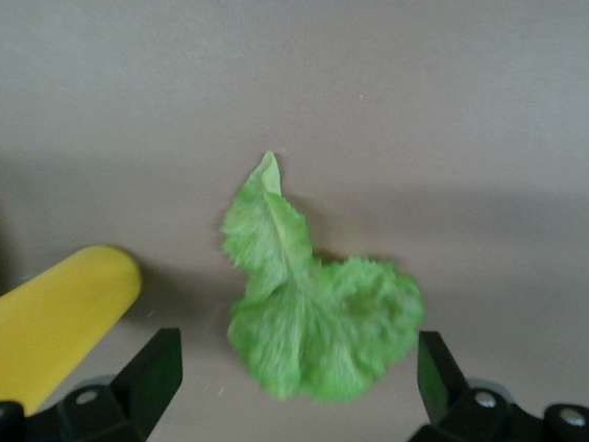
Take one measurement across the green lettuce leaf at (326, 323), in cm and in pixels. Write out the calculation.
Actual size ≈ 14.7 cm
Endpoints: (221, 230), (384, 375)
Apparent size = sqrt((384 - 221)^2 + (375 - 230)^2) = 218 px
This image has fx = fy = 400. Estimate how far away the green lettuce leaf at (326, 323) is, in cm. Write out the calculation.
Distance = focal length * actual size / apparent size = 400 * 14.7 / 218 = 27.0 cm
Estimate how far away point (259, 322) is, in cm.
25.1
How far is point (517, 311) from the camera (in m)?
0.276
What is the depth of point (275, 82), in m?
0.242
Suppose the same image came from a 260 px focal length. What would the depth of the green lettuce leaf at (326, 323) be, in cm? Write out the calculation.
Distance = focal length * actual size / apparent size = 260 * 14.7 / 218 = 17.5 cm
